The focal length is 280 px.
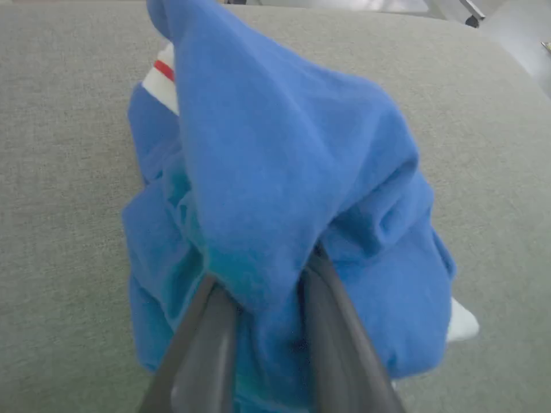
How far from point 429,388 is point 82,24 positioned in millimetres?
337

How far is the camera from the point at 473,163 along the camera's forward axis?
0.269 m

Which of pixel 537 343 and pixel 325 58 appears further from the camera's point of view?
pixel 325 58

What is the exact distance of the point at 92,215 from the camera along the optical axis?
0.137 metres

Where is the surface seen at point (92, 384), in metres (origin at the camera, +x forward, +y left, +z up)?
(0.113, 0.077, -0.075)

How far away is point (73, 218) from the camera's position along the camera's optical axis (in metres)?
0.134

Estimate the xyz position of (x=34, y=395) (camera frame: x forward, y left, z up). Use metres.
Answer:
(0.104, 0.097, -0.076)

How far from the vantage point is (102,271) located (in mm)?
129

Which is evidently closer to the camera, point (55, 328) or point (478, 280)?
point (55, 328)

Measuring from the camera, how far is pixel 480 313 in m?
0.199

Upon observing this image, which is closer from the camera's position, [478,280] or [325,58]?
[478,280]

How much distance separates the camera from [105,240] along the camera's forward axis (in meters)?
0.135

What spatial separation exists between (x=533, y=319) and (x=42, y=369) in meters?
0.311

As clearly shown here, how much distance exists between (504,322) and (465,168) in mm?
132

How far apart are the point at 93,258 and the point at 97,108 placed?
0.095 meters

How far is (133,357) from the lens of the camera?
0.122 meters

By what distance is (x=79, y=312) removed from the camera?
120 mm
